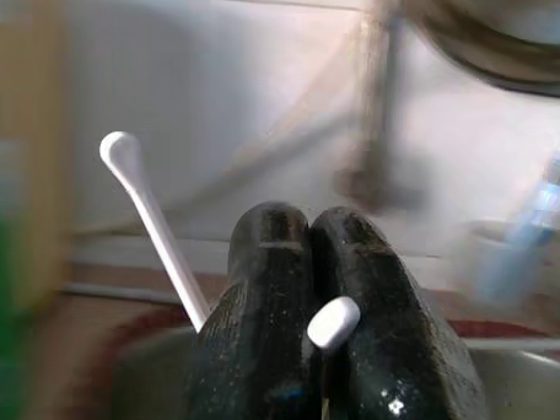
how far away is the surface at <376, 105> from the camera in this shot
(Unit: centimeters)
Depth: 47.3 cm.

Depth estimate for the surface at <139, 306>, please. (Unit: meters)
About 0.442 m from the camera.

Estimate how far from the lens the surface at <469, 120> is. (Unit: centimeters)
Around 48.1 cm.

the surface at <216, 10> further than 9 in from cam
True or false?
true

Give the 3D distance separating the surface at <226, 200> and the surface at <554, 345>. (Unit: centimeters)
roughly 32.6 cm

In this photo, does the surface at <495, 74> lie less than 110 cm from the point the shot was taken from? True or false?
true

